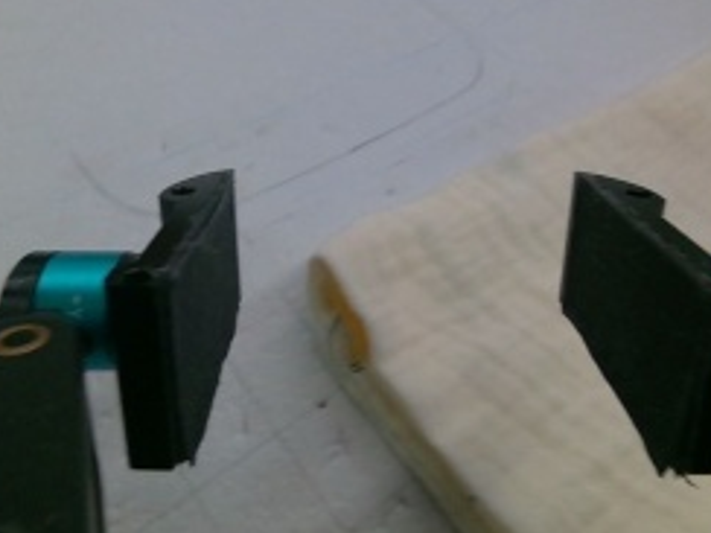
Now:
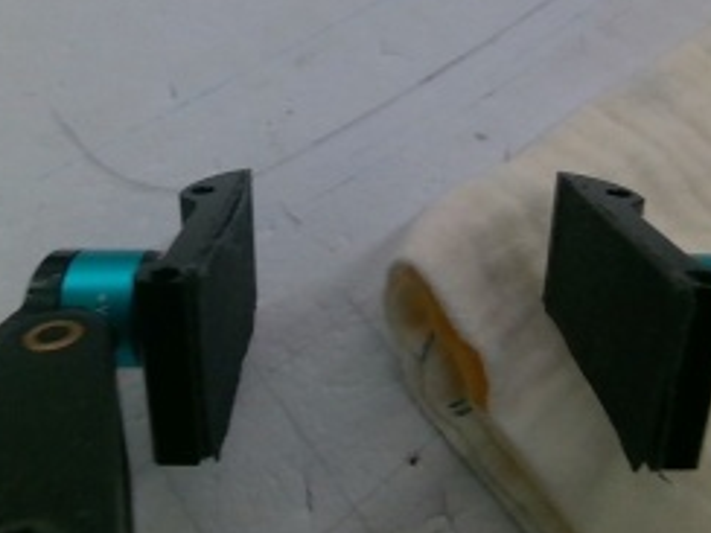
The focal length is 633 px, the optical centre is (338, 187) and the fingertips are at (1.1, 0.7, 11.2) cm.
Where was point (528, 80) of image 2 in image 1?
[428, 153]
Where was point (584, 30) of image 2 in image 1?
[474, 122]
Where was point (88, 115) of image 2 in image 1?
[99, 158]
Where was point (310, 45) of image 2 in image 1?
[268, 120]
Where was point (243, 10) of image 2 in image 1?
[220, 91]
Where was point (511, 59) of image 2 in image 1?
[417, 138]
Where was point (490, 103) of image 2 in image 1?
[400, 168]
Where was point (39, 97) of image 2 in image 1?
[62, 144]
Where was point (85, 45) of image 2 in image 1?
[100, 108]
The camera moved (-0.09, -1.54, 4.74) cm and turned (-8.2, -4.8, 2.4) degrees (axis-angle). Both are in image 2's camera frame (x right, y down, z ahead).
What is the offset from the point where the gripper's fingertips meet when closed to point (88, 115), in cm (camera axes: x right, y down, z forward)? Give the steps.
Same point in image 1: (99, 158)
Lens distortion: small
Without the rotation = (99, 158) rotated by (8.2, 4.8, -2.4) degrees = (152, 77)
Disparity in x = 152 − 88 = 64 px
Pixels from centre = 152 − 338 = -186 px
Depth = (focal length × move right − pixels from centre × move ahead) ÷ disparity = (633 × (-0.09) − (-186) × 4.74) ÷ 64 = (-56.97 − (-881.64)) ÷ 64 = 824.67 ÷ 64 = 12.9 cm
Right of the camera = (x − centre x) × depth ÷ focal length = (88 − 338) × 12.9 ÷ 633 = -5.1 cm
Down from the camera = (y − centre y) × depth ÷ focal length = (115 − 187) × 12.9 ÷ 633 = -1.5 cm
From the fingertips = (right, down, depth) − fingertips = (-5.1, -1.5, 12.9) − (1.1, 0.7, 11.2) = (-6.2, -2.2, 1.7) cm
If I closed now, would that point be between the fingertips? no
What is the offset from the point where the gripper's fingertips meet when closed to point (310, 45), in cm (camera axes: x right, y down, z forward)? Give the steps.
Same point in image 1: (268, 120)
Lens distortion: small, but the point shifts too little to triangulate reliably
Depth ≈ 14.3 cm
Right of the camera = (x − centre x) × depth ÷ focal length = (310 − 338) × 14.3 ÷ 633 = -0.6 cm
Down from the camera = (y − centre y) × depth ÷ focal length = (45 − 187) × 14.3 ÷ 633 = -3.2 cm
From the fingertips = (right, down, depth) − fingertips = (-0.6, -3.2, 14.3) − (1.1, 0.7, 11.2) = (-1.7, -3.9, 3.1) cm
If I closed now, would that point be between the fingertips? no
